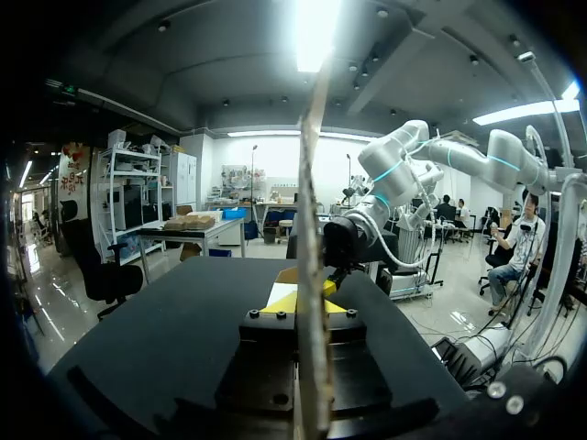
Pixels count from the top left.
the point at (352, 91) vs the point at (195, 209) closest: the point at (352, 91)
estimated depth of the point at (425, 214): 1.58 metres
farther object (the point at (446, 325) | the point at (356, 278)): the point at (446, 325)
